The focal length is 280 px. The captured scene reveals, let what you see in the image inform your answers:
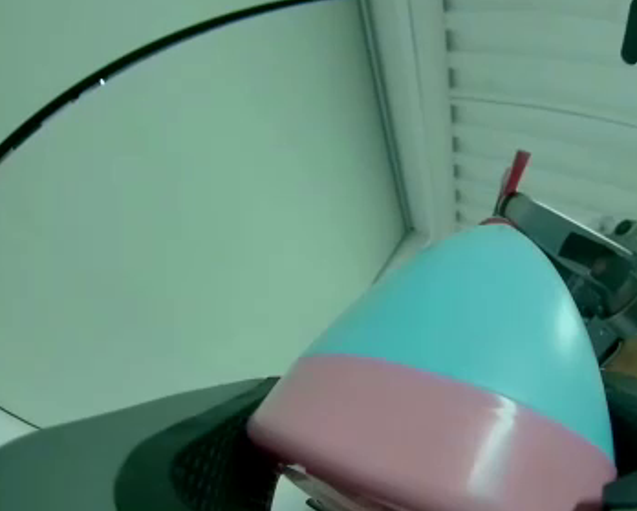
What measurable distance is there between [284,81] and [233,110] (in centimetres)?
27.1

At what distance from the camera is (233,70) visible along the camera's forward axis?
97.2 centimetres

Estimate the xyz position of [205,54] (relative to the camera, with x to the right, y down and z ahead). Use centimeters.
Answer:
(-44.5, -68.1, 88.3)

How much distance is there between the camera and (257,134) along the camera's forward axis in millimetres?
1144

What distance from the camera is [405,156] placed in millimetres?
1791

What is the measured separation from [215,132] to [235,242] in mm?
450

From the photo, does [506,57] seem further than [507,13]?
Yes

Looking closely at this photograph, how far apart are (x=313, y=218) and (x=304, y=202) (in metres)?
0.12

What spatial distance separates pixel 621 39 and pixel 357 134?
1549 mm

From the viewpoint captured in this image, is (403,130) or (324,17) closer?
(324,17)

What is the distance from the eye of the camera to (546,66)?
960 mm

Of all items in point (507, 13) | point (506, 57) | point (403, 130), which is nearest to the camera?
point (507, 13)

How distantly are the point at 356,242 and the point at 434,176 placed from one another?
77.0 cm

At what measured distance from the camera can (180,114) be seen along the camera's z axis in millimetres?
921

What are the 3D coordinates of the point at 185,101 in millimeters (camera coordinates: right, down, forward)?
(-487, -508, 914)

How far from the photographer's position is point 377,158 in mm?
1732

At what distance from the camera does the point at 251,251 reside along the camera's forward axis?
1.32m

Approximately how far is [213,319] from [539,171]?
2.10m

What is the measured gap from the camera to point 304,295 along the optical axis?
1650mm

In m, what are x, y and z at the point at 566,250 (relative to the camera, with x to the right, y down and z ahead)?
(0.163, -0.002, 0.135)

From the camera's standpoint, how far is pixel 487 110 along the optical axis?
1407 mm

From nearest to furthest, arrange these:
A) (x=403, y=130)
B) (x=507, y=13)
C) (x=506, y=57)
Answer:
(x=507, y=13) < (x=506, y=57) < (x=403, y=130)
